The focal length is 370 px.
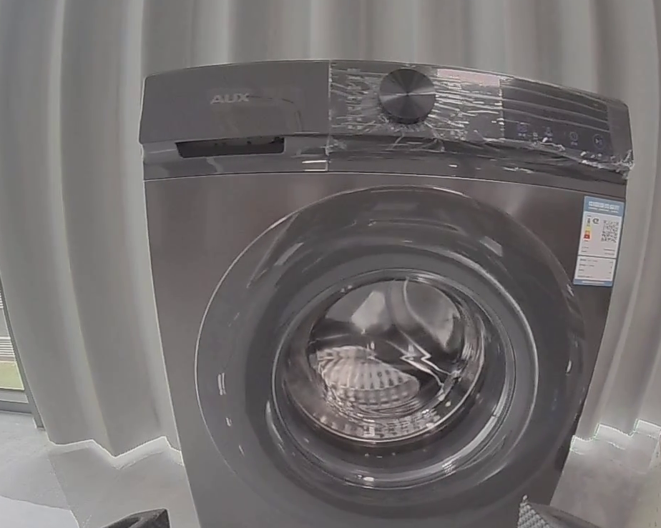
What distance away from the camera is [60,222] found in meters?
0.79

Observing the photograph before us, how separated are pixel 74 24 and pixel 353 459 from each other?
1.09 m

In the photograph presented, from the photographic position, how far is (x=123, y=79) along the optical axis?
77.1 centimetres

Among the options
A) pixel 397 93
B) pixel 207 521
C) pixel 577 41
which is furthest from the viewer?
pixel 577 41

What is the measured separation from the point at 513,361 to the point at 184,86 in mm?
499

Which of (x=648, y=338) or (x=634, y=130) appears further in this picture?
(x=648, y=338)

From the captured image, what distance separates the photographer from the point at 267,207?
40.8cm

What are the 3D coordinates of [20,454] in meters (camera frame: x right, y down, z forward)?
(-0.980, 0.553, 0.847)

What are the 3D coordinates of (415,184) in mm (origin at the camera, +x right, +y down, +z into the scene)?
(92, -87, 399)

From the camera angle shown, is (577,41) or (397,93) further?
(577,41)

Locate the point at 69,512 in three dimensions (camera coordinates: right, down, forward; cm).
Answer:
(-65.6, 58.5, 66.4)

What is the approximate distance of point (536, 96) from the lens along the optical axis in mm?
383

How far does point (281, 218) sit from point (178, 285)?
5.84 inches

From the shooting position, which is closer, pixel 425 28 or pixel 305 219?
pixel 305 219

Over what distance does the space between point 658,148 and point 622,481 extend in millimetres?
939

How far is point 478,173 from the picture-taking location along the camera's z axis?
395 mm

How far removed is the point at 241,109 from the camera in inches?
15.16

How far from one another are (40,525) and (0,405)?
0.76 m

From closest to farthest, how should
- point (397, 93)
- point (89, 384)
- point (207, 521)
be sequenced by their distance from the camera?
point (397, 93) < point (207, 521) < point (89, 384)

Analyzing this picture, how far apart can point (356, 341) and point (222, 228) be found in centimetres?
42.3

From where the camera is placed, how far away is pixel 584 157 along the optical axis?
381 mm

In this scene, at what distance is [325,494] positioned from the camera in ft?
1.46

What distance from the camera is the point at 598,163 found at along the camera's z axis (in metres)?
0.38
